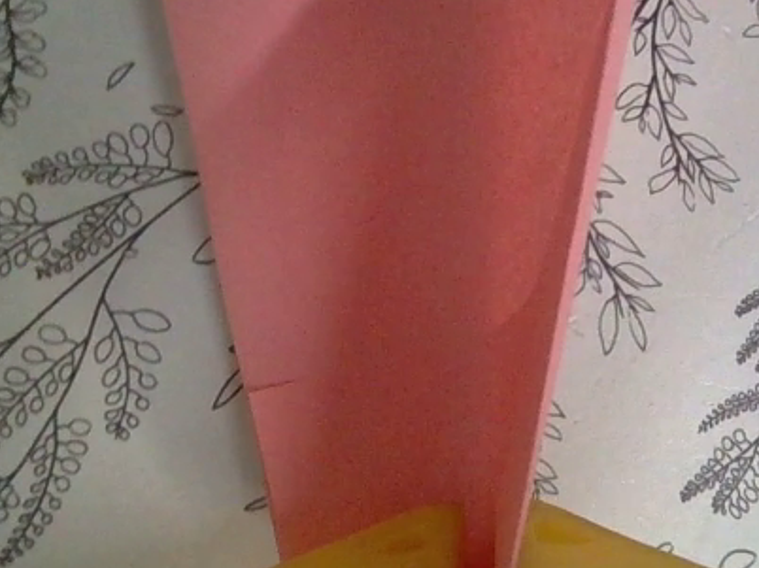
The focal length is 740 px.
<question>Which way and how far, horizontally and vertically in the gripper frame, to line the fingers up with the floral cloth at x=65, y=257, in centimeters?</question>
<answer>Left: 5.4 centimeters and up: 3.2 centimeters</answer>
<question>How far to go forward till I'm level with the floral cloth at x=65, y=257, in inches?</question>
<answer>Approximately 0.6 inches</answer>
